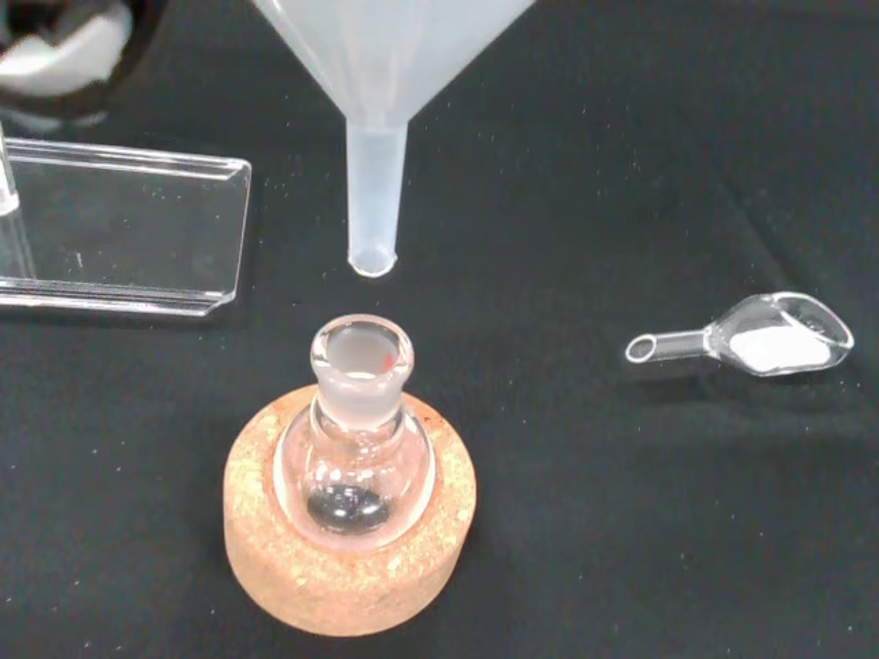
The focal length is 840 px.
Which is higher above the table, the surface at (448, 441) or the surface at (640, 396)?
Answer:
The surface at (448, 441)
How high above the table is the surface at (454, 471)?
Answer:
3.0 centimetres
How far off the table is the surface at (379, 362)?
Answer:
8.6 centimetres
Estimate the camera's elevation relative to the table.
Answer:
25.0 centimetres
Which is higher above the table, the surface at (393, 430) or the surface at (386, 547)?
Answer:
The surface at (393, 430)
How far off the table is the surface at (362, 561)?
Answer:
3.0 centimetres
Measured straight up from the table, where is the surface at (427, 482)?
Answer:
3.6 centimetres
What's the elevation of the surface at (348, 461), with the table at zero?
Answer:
5.3 centimetres
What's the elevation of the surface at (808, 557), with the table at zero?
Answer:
0.0 centimetres
